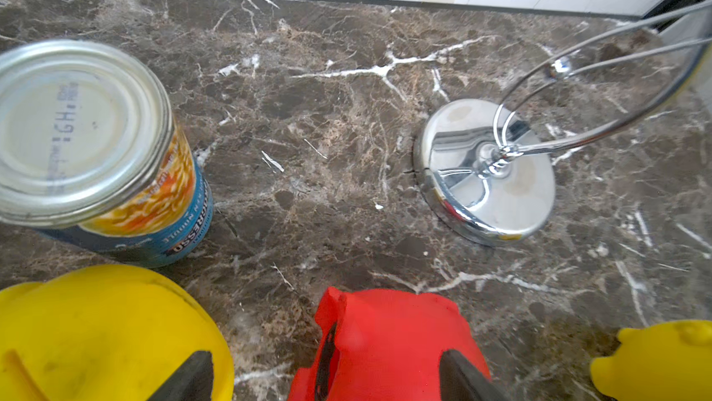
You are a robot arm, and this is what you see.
How far must the arm move sideways so the gripper is aligned with the tin can at column 63, row 150? Report lengths in metres. Use a full sentence.
=> Centering the tool tip on the tin can at column 63, row 150 calls for a sideways translation of 0.109 metres to the left.
How far to the left or right of where the gripper is pointing is the chrome hook stand at column 483, row 164? Report lengths in metres. Use a full sentence.
=> In the left-right direction, the chrome hook stand at column 483, row 164 is displaced from the claw by 0.153 metres to the right.
From the end effector's own viewpoint, up or down to point at the tin can at column 63, row 150? Use a full sentence.
=> In the wrist camera frame, the gripper points at the tin can at column 63, row 150 by going up.
Project the fingertip-to-tin can at column 63, row 150 vector onto the approach axis: how long is it? Report lengths in metres. Use a full sentence.
=> The axial distance from the jaws to the tin can at column 63, row 150 is 0.052 metres.
